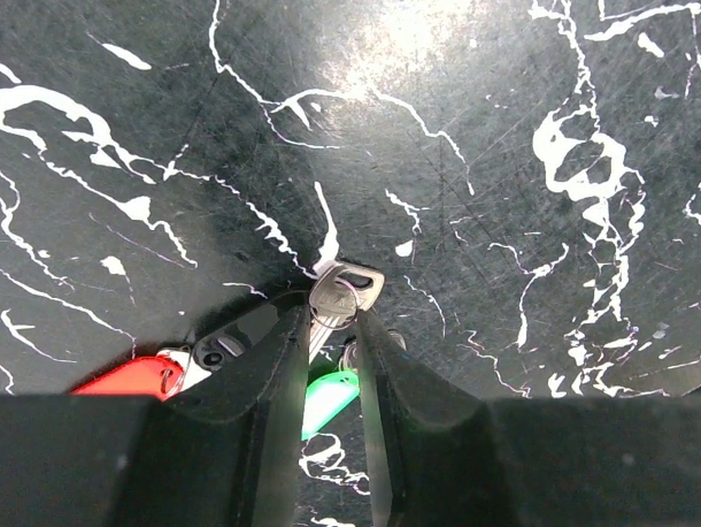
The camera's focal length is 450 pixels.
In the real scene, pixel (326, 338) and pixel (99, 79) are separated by 10.6 cm, point to point.
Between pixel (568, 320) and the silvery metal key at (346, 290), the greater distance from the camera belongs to pixel (568, 320).
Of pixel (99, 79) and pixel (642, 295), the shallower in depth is pixel (99, 79).
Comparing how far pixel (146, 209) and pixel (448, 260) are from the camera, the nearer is pixel (146, 209).
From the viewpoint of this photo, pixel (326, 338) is 16.5 cm away.
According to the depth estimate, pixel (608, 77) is 13.2 cm from the camera.
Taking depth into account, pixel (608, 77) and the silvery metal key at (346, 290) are 10.2 cm apart.
